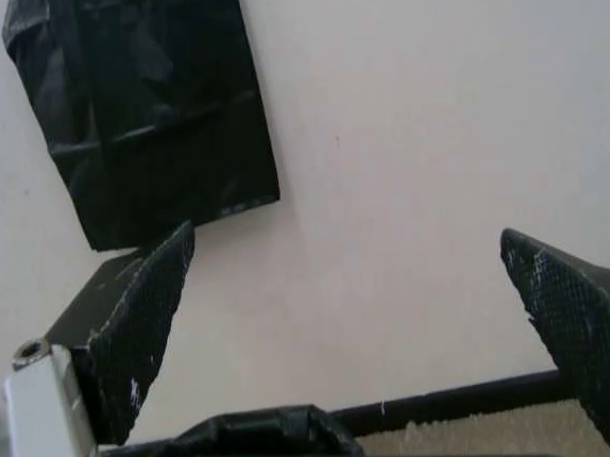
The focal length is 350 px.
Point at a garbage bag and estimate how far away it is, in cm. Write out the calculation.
Position in the image: (133, 58)
Edges: (37, 116), (253, 64)
Apparent size = √((253 − 37)² + (116 − 64)²) = 222 px
Physical size ≈ 29.9 cm
Depth = focal length × physical size / apparent size = 350 × 29.9 / 222 = 47.1 cm
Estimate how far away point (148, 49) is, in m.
0.432
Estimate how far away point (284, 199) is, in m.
0.532
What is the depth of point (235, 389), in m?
0.674
